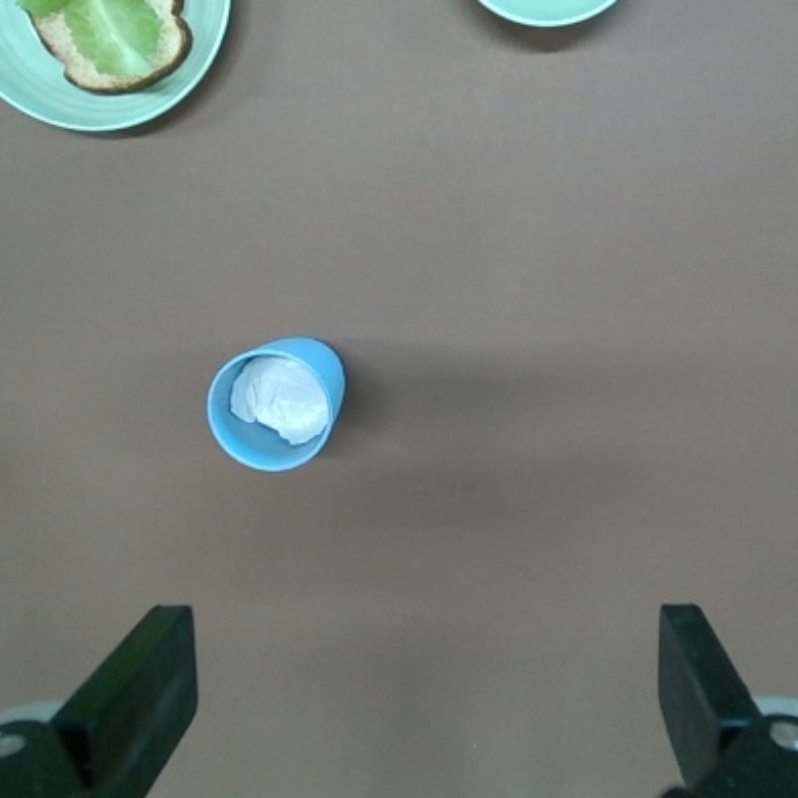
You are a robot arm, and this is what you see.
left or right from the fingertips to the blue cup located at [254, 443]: Left.
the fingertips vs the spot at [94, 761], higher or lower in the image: Higher.
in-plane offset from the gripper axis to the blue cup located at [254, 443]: Left 140 millimeters; down 48 millimeters.
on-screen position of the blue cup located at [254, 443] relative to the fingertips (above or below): Above.
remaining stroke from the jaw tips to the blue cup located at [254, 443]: 357 millimeters.
